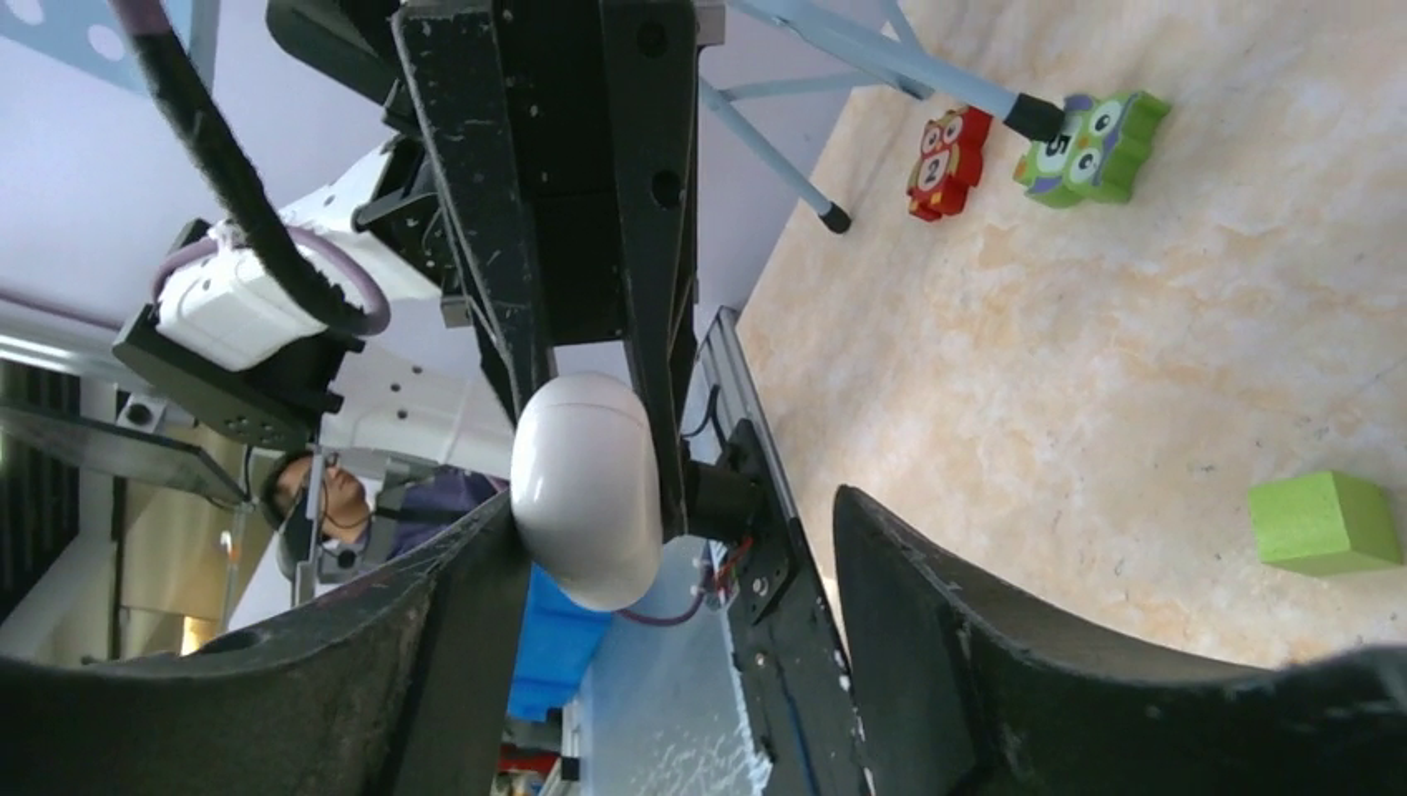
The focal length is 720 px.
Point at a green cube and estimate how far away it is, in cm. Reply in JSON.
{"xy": [1321, 514], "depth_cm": 21.1}
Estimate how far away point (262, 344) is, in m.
0.397
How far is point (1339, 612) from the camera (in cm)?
22.1
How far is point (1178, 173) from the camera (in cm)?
31.8
